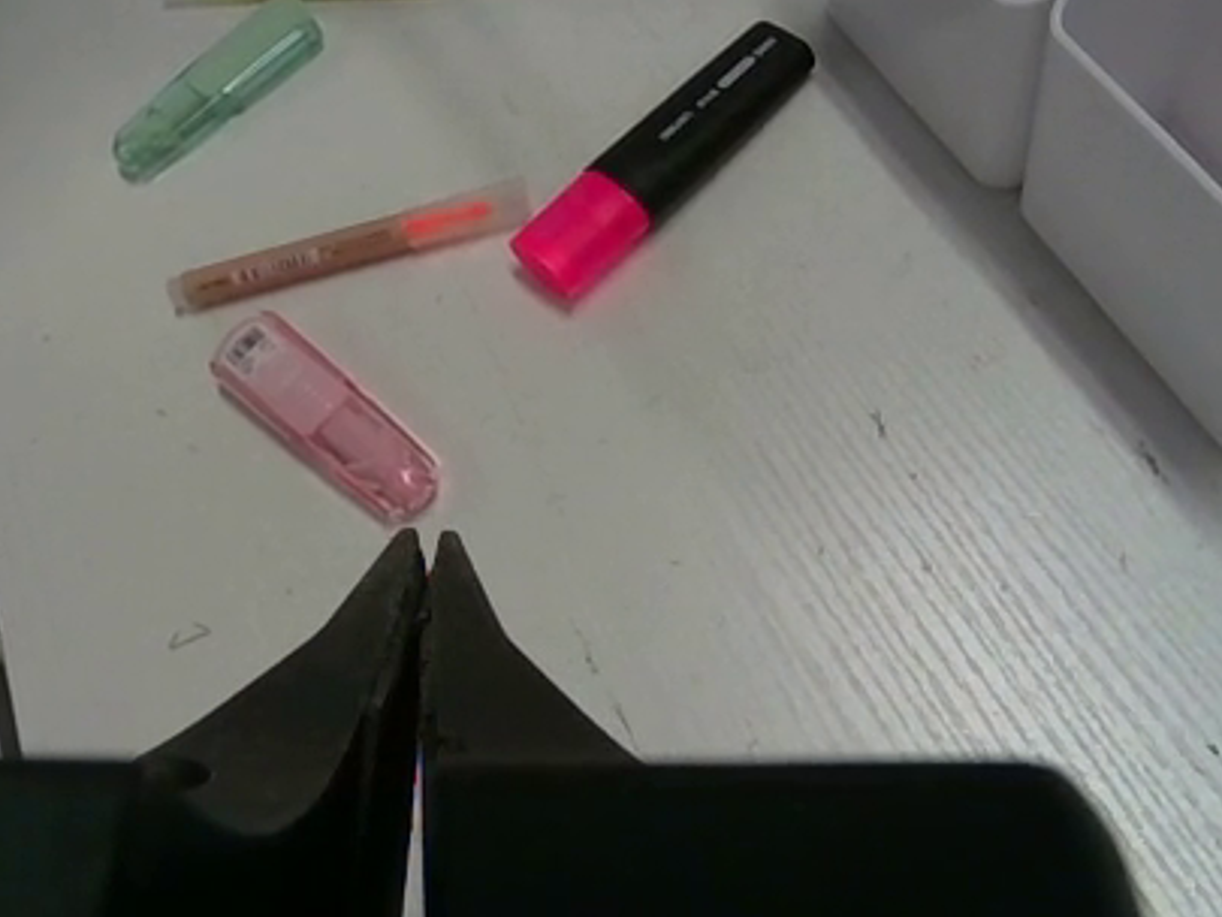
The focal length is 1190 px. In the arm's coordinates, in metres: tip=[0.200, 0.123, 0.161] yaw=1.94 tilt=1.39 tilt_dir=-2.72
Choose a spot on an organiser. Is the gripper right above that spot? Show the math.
Organiser: pixel (1214, 128)
Going straight down, the gripper lands at: (621, 795)
Offset right in the image ≈ 0.160 m
Offset up in the image ≈ 0.149 m
Image right, in the arm's axes = (cos(yaw), sin(yaw)) = (cos(1.94), sin(1.94)) = (-0.361, 0.933)
Image up, in the arm's axes = (-sin(yaw), cos(yaw)) = (-0.933, -0.361)
Move = offset right * image right + offset up * image up = 0.160 * (-0.361, 0.933) + 0.149 * (-0.933, -0.361) = (-0.197, 0.095) m
New position = tip + move = (0.200, 0.123) + (-0.197, 0.095) = (0.003, 0.218) m
Length of the move = sqrt((-0.197)^2 + 0.095^2) = 0.219 m
Lined up (within 0.02 m)? 0.219 >= 0.02, so no
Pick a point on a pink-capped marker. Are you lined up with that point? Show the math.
Pink-capped marker: pixel (270, 369)
Going straight down, the gripper lands at: (621, 795)
Offset right in the image ≈ -0.095 m
Offset up in the image ≈ 0.123 m
Image right, in the arm's axes = (cos(yaw), sin(yaw)) = (cos(1.94), sin(1.94)) = (-0.361, 0.933)
Image up, in the arm's axes = (-sin(yaw), cos(yaw)) = (-0.933, -0.361)
Move = offset right * image right + offset up * image up = -0.095 * (-0.361, 0.933) + 0.123 * (-0.933, -0.361) = (-0.080, -0.133) m
New position = tip + move = (0.200, 0.123) + (-0.080, -0.133) = (0.120, -0.010) m
Length of the move = sqrt((-0.080)^2 + (-0.133)^2) = 0.155 m
Lined up (within 0.02 m)? 0.155 >= 0.02, so no
